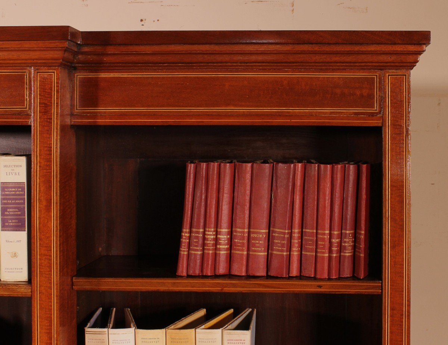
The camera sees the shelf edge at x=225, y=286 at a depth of 101cm.
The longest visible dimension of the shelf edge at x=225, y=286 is 49cm.
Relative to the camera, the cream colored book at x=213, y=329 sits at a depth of 106cm.
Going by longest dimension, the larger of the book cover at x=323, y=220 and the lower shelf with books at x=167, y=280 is the lower shelf with books.
